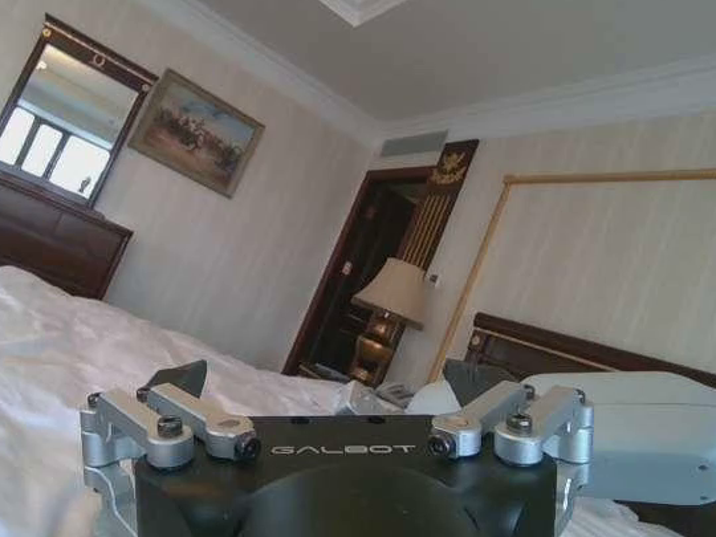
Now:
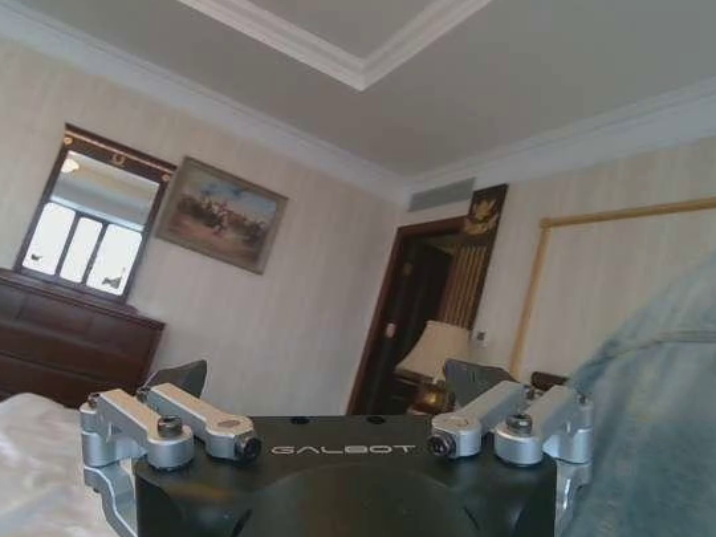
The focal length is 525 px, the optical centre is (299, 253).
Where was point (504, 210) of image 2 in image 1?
[472, 164]
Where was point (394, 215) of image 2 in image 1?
[365, 158]
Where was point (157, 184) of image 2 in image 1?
[136, 93]
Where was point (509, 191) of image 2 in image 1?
[479, 147]
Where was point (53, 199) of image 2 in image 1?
[22, 95]
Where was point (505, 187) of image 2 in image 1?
[476, 142]
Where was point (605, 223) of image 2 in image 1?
[563, 185]
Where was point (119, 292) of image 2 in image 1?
[87, 196]
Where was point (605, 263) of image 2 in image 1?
[556, 221]
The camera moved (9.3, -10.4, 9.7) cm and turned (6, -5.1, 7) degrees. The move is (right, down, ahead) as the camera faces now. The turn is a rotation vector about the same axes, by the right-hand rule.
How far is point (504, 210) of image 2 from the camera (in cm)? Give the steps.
In image 1: (472, 164)
Lens distortion: small
With the camera's turn undone = (472, 164) rotated by (-6, 5.1, -7) degrees = (513, 194)
Parallax in y = 194 - 210 = -16 px
Pixels from centre = 194 - 253 = -59 px
Depth = (focal length * move down - pixels from centre * move ahead) / parallax = (525 * (-10.4) - (-59) * 9.7) / (-16) = (-5460 - (-572.3)) / (-16) = -4887.7 / (-16) = 305.5 cm
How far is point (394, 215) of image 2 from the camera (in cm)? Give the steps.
In image 1: (365, 158)
Lens distortion: small
With the camera's turn undone = (365, 158) rotated by (-6, 5.1, -7) degrees = (403, 203)
Parallax in y = 203 - 215 = -12 px
Pixels from centre = 203 - 253 = -50 px
Depth = (focal length * move down - pixels from centre * move ahead) / parallax = (525 * (-10.4) - (-50) * 9.7) / (-12) = (-5460 - (-485)) / (-12) = -4975 / (-12) = 414.6 cm
